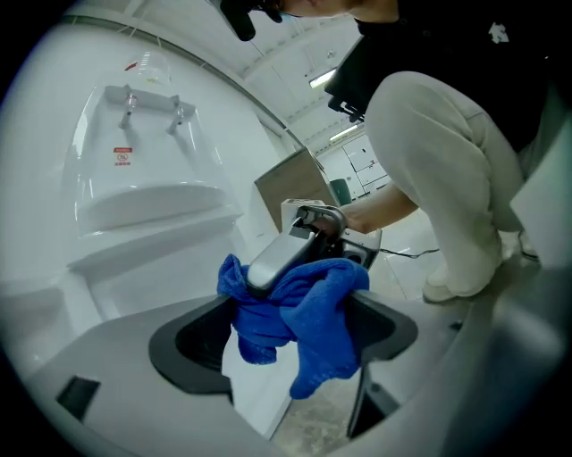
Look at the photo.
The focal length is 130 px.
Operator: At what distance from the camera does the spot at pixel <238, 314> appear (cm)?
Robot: 9cm
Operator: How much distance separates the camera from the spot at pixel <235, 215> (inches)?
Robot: 10in
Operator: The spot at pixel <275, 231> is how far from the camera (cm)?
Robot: 99cm
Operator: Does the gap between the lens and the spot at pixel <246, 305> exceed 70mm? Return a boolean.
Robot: true
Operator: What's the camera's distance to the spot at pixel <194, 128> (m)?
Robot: 0.26m
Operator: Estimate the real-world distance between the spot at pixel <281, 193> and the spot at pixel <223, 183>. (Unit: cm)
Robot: 70cm
